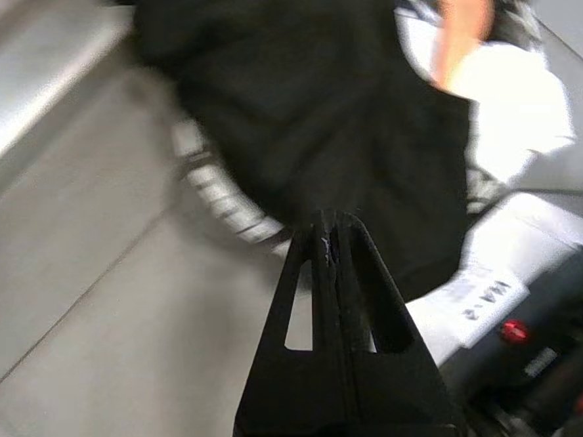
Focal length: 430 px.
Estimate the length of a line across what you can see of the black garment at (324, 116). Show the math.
Physical size ≈ 21.3 cm
Opposite edges: (236, 182), (404, 57)
Size in the image = √((404 − 236)² + (182 − 57)²) = 209 px
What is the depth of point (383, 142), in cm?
41.7
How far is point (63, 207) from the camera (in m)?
0.771
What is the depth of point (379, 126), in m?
0.414
